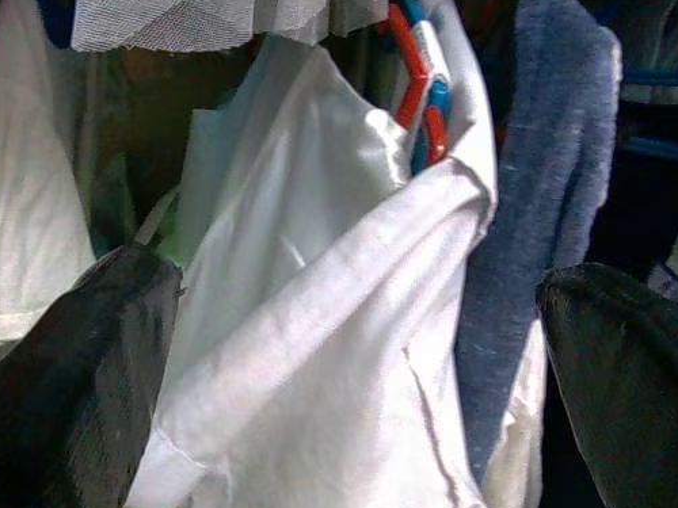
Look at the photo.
the white shirt located at (326, 377) camera range = 209 mm
est. distance the white shirt located at (326, 377) to pixel (365, 263) = 48 mm
camera-nearest of pixel (574, 79) and pixel (10, 216) = Pixel (574, 79)
camera range to pixel (365, 263) = 194 mm
estimated depth of pixel (137, 328) = 76 mm
closest to lens, pixel (385, 409) or pixel (643, 358) = Pixel (643, 358)
